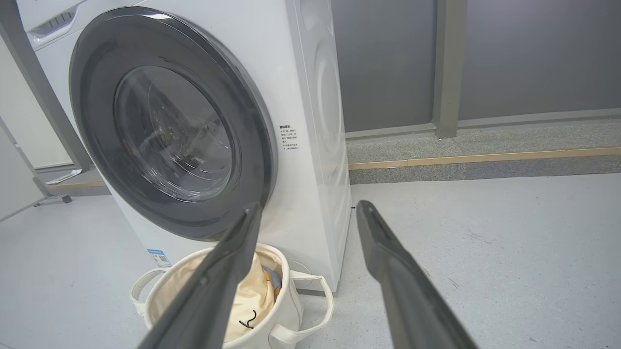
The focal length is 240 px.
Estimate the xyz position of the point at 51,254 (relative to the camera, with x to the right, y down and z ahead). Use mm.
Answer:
(-1308, 407, 1159)

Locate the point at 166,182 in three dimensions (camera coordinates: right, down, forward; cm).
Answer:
(-37.7, 2.1, 63.2)

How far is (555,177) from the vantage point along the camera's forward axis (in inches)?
38.58

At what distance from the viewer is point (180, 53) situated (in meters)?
0.413

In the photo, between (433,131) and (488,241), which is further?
(433,131)

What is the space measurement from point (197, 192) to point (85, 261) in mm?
927

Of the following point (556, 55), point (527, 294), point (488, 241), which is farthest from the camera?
point (556, 55)

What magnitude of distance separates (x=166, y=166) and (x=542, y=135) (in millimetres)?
1538

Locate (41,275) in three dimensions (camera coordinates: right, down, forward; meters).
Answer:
(-1.188, 0.450, 1.005)

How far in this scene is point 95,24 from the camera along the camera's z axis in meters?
0.420

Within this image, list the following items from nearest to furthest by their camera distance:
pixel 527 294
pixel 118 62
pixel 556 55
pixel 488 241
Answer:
pixel 118 62
pixel 527 294
pixel 488 241
pixel 556 55

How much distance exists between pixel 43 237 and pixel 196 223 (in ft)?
4.960

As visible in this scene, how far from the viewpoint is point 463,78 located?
3.985 ft

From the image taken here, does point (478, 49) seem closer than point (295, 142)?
No

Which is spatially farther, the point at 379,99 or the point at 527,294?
the point at 379,99

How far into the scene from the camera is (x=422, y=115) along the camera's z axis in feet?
4.420

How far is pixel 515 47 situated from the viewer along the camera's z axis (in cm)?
109.8

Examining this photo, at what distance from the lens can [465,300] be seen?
1.954ft

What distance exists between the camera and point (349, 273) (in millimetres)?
728

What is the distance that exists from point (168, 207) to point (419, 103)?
1.294 meters

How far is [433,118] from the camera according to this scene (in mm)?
1320

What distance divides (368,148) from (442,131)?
0.404 m

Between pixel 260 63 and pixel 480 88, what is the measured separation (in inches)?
50.54
